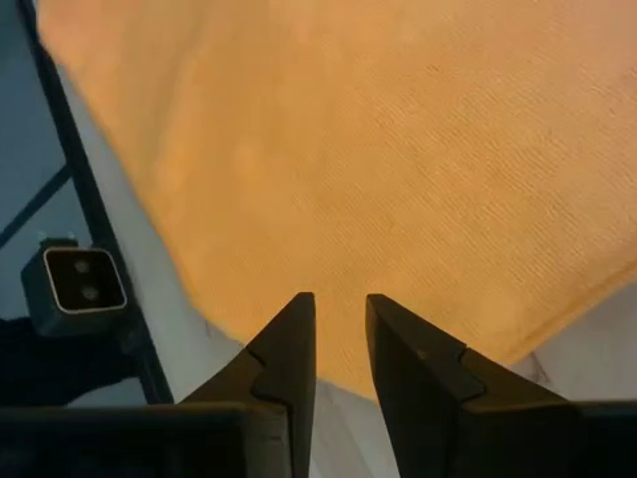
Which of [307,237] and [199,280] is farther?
[199,280]

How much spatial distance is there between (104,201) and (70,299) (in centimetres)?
8.8

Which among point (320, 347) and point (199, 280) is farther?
point (199, 280)

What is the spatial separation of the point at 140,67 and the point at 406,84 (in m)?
0.194

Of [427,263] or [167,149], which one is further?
[167,149]

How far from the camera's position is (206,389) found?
2.39 inches

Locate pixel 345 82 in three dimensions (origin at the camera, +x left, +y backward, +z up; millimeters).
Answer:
(-14, -223, 81)

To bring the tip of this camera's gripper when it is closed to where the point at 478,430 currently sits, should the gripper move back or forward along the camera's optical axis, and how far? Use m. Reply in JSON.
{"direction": "back", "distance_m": 0.055}

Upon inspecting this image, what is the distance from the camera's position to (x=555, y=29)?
0.182 metres

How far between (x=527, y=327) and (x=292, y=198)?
12.7 centimetres

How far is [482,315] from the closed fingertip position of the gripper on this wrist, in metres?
0.096

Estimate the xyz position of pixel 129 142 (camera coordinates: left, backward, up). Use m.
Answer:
(0.130, -0.293, 0.066)

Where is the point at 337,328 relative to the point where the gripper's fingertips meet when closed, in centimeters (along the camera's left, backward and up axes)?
(0.0, -10.2, -2.5)

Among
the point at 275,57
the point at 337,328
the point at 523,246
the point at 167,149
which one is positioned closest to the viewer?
the point at 523,246

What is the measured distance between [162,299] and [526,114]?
0.221 m

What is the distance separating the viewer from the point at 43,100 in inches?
13.59

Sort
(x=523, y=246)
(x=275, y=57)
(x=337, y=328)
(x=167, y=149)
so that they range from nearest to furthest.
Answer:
(x=523, y=246), (x=337, y=328), (x=275, y=57), (x=167, y=149)

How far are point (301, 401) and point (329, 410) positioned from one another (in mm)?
156

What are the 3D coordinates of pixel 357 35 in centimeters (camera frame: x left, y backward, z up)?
(-2.0, -22.3, 10.5)

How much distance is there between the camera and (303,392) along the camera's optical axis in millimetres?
67

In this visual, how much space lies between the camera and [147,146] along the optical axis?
0.934ft

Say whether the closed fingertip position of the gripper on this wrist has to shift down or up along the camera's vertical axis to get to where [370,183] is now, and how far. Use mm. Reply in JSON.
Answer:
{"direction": "up", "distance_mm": 45}

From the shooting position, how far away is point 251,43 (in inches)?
10.01

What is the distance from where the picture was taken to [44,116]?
34.2 cm

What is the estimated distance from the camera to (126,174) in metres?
0.292

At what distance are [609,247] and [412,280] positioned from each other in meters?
0.078

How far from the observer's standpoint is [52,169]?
32.9cm
